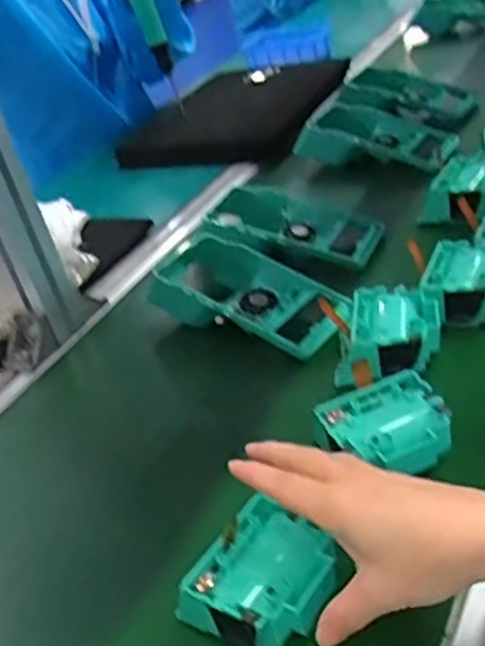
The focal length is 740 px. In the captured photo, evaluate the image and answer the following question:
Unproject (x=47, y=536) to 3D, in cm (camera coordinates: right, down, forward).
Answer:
(-21.1, 23.0, 79.3)

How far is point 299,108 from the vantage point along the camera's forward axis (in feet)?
4.070

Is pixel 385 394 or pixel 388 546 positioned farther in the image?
pixel 385 394

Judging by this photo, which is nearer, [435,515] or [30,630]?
[435,515]

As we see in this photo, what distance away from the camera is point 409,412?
1.518 feet

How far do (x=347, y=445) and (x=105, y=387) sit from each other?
352 millimetres

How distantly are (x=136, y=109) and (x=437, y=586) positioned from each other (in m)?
1.202

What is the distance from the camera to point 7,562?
2.599ft

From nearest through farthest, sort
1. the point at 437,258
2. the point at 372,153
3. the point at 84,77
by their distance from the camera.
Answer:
the point at 437,258 → the point at 372,153 → the point at 84,77

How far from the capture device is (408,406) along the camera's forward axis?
0.467m

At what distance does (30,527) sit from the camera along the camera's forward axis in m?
0.786

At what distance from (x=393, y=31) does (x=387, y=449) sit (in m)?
1.194

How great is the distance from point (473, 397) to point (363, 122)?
0.516 meters

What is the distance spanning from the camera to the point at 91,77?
1263mm

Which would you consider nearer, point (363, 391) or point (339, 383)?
point (363, 391)

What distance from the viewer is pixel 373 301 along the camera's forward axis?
57.6 cm

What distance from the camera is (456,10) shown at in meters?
1.376

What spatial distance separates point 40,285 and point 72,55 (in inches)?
27.43

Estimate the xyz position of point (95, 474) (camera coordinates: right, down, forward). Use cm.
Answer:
(-15.4, 16.0, 77.4)

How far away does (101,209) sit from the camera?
3.462 feet

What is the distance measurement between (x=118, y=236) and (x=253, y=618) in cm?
56.7

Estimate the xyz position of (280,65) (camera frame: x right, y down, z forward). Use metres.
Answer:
(0.066, -0.451, 1.309)

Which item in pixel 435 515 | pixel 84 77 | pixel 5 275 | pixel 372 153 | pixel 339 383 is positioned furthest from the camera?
pixel 84 77
